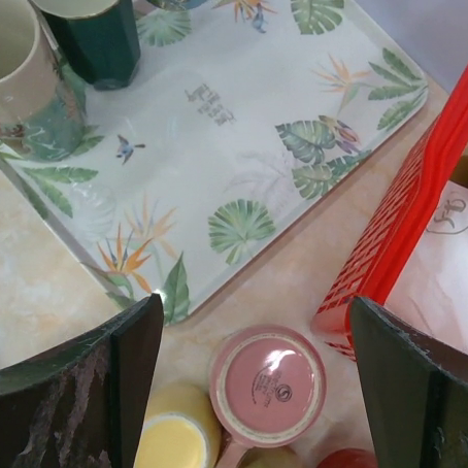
**Is the dark green mug at (94, 31) lost if only the right half of the frame is kept?
[A] no
[B] yes**
[B]

**If a cloth is pulled across the picture starting from the left edge, which gets covered first: the dark green mug at (94, 31) or the pink mug at (268, 380)?
[A] the pink mug
[B] the dark green mug**
[B]

